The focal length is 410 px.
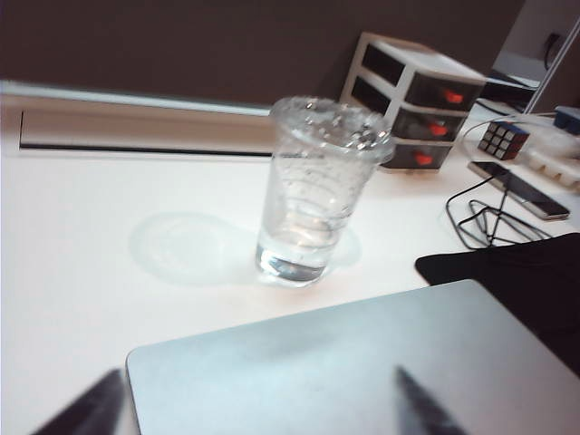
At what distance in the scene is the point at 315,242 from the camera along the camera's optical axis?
0.329m

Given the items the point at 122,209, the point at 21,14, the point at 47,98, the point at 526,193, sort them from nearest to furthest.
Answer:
the point at 122,209 → the point at 21,14 → the point at 47,98 → the point at 526,193

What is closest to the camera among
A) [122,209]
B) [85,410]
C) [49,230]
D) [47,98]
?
[85,410]

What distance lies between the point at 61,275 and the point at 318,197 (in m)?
0.198

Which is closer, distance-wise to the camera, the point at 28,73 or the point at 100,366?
the point at 100,366

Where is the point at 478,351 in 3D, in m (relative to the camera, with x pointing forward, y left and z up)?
(0.327, -0.143, -0.105)

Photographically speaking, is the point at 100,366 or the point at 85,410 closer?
the point at 85,410

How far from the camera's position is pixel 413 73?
547 millimetres

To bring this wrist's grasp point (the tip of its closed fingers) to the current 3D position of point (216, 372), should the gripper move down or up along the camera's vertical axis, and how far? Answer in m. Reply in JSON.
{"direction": "down", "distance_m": 0.055}

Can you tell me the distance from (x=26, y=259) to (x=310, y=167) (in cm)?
22.3

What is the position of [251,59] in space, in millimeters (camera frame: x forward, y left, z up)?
(607, 68, 234)

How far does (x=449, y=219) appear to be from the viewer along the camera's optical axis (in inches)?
21.58

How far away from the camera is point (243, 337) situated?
27.7cm

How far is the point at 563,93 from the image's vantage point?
37.18 inches

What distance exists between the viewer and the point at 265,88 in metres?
0.647

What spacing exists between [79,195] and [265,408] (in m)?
0.271

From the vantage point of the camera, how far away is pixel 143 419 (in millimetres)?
217

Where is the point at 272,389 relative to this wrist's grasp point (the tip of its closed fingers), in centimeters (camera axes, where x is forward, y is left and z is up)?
(15.6, 0.6, -6.6)

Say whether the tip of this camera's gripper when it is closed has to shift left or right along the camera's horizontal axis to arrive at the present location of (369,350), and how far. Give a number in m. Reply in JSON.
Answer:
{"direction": "right", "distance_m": 0.061}

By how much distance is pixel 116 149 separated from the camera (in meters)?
0.473

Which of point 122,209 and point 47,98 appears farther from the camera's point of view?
point 47,98

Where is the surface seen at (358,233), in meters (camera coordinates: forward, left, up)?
(0.462, -0.068, -0.017)

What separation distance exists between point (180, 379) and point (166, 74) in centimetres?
45.9

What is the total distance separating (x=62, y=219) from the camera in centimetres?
35.3

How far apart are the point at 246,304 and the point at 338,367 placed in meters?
0.092

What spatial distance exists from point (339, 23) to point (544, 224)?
43.0 centimetres

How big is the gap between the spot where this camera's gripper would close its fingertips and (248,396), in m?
0.164
